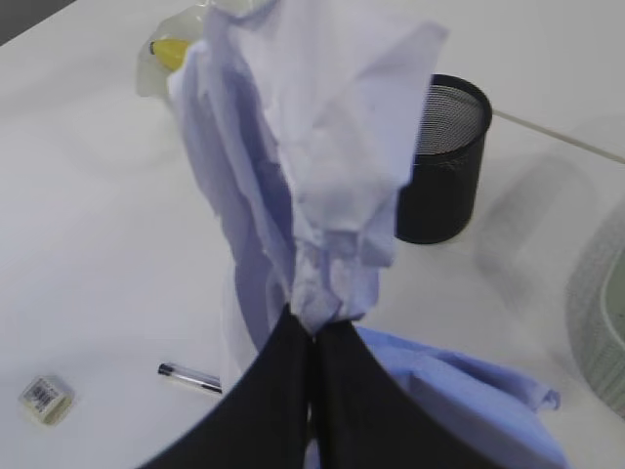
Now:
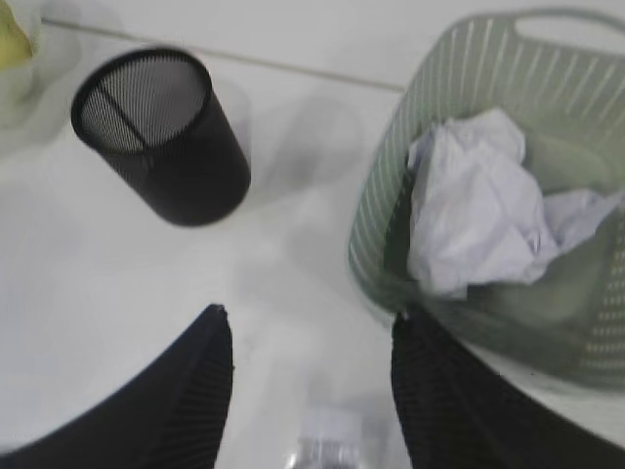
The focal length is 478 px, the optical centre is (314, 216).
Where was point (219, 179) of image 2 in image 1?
[451, 206]
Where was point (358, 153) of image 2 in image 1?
[580, 221]
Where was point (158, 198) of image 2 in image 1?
[395, 208]
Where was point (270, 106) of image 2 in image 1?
[496, 161]
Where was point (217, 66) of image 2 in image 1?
hidden
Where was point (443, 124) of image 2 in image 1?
out of view
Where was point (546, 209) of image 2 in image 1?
out of view
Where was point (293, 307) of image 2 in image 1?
[492, 340]
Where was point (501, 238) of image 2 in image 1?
out of view
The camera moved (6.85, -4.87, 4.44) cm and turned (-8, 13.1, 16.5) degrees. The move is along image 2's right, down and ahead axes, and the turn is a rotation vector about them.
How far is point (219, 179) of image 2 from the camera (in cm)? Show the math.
In image 1: (451, 206)
Lens distortion: small
Corrected for the turn = (451, 206) rotated by (8, -13.1, -16.5) degrees = (323, 118)
Disparity in x = 323 - 219 = 104 px
Pixels from centre = 323 - 314 = 9 px
Depth = (focal length * move right - pixels from centre * move ahead) / disparity = (478 * 6.85 - 9 * 4.44) / 104 = (3274.3 - 39.96) / 104 = 3234.34 / 104 = 31.1 cm
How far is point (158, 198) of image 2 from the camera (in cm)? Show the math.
In image 1: (395, 208)
Lens distortion: small
Corrected for the turn = (395, 208) rotated by (8, -13.1, -16.5) degrees = (271, 135)
Disparity in x = 271 - 158 = 113 px
Pixels from centre = 271 - 314 = -43 px
Depth = (focal length * move right - pixels from centre * move ahead) / disparity = (478 * 6.85 - (-43) * 4.44) / 113 = (3274.3 - (-190.92)) / 113 = 3465.22 / 113 = 30.7 cm
